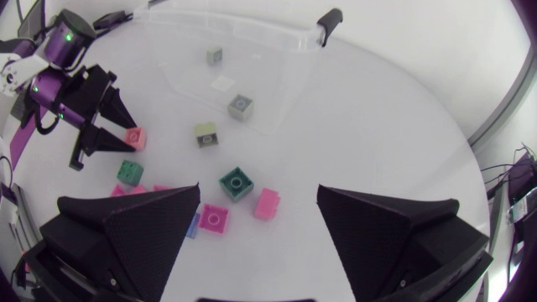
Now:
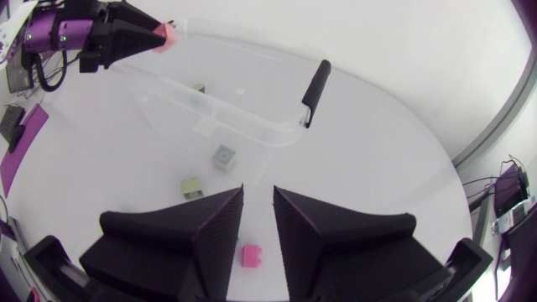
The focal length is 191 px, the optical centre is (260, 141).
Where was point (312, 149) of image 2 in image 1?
[329, 106]
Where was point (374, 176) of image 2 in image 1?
[392, 137]
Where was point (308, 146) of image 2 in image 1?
[325, 103]
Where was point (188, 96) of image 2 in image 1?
[211, 21]
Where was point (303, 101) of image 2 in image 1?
[318, 22]
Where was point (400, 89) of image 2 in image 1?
[413, 66]
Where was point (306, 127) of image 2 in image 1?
[322, 46]
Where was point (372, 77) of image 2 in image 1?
[386, 53]
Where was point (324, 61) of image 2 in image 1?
[336, 9]
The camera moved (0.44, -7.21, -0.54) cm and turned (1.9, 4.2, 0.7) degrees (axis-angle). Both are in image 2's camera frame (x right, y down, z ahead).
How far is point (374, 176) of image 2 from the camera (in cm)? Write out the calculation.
In image 1: (392, 137)
Lens distortion: too large to triangulate
Estimated depth ≈ 33.8 cm
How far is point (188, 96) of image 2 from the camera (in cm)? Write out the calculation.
In image 1: (211, 21)
Lens distortion: too large to triangulate
Estimated depth ≈ 16.1 cm
